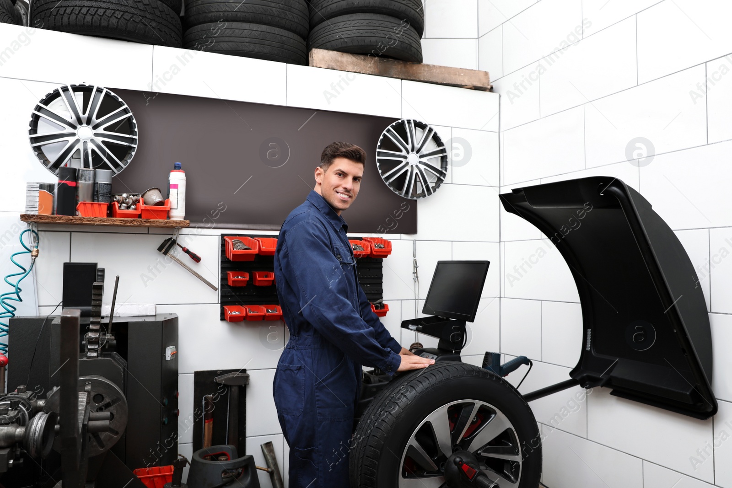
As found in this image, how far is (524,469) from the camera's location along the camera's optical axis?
1.97 m

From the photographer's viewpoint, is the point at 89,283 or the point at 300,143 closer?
the point at 89,283

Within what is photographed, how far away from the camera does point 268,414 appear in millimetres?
2854

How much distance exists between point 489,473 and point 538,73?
2.44m

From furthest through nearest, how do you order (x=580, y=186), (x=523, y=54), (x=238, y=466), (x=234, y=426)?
1. (x=523, y=54)
2. (x=234, y=426)
3. (x=238, y=466)
4. (x=580, y=186)

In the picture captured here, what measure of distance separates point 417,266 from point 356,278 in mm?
1164

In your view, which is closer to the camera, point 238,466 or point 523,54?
point 238,466

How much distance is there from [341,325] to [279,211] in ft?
4.37

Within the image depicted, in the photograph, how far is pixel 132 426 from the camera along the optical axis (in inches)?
88.7

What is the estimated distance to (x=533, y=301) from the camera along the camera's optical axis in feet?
10.2

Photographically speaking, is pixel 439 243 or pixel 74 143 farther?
pixel 439 243

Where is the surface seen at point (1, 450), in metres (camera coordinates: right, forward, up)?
(-1.00, 1.33, -0.57)

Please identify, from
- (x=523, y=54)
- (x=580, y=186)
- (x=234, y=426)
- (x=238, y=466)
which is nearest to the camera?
(x=580, y=186)

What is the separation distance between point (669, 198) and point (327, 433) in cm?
191

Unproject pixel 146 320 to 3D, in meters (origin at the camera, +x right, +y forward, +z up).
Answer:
(-1.06, 2.35, -0.37)

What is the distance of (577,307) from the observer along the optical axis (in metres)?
2.77

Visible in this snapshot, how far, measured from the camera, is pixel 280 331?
2908 mm

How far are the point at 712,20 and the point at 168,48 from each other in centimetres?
274

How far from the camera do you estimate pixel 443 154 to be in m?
3.29

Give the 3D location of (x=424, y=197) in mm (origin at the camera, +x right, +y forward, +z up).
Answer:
(397, 3281, 312)

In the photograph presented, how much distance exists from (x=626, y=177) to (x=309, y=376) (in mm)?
1914

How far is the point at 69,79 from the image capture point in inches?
102

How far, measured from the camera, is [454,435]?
6.21 feet
